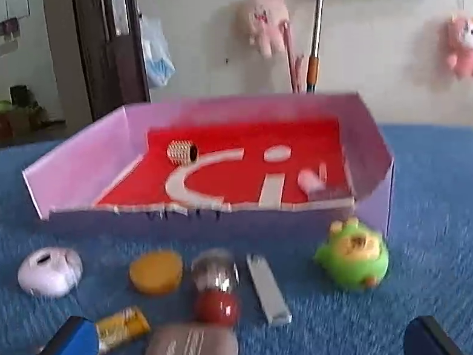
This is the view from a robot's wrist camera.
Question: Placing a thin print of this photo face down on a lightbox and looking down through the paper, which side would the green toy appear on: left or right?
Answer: Left

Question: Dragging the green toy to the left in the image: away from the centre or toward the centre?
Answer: Toward the centre

